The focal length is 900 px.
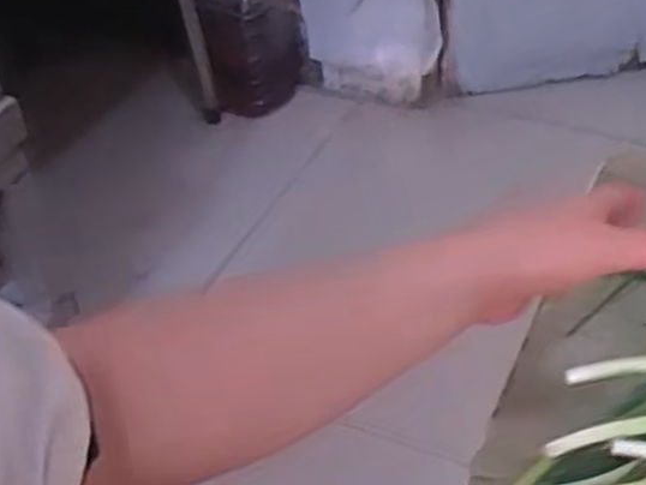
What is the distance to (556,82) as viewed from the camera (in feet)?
6.157

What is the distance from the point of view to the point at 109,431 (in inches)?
16.26

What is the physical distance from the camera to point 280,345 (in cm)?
42.2

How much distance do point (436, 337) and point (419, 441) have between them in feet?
2.356

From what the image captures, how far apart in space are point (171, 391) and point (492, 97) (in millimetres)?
1599

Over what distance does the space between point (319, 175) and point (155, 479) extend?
1552mm

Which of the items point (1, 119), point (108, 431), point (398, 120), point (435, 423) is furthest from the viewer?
point (398, 120)

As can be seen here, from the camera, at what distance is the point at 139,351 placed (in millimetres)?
416

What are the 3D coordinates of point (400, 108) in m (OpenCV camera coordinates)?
(0.161, -0.277, 1.849)

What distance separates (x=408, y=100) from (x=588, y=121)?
0.412 m

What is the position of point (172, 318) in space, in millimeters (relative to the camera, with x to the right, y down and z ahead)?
(-68, 35, 422)

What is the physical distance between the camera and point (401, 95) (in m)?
1.833

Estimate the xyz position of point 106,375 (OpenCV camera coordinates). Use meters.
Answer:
(-0.096, 0.059, 0.414)

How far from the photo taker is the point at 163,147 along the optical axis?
6.525 feet

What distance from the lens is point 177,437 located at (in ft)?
1.355

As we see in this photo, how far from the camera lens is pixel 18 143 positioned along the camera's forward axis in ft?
3.408

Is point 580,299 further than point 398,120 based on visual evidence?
No

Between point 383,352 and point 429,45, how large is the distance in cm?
139.1

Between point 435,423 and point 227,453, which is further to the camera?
point 435,423

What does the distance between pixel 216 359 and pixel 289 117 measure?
1567 millimetres

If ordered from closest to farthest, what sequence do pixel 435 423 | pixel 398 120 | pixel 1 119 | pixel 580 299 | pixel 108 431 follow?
pixel 108 431
pixel 580 299
pixel 1 119
pixel 435 423
pixel 398 120

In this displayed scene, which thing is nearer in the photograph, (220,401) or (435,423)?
(220,401)

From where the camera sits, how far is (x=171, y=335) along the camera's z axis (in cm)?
41.7
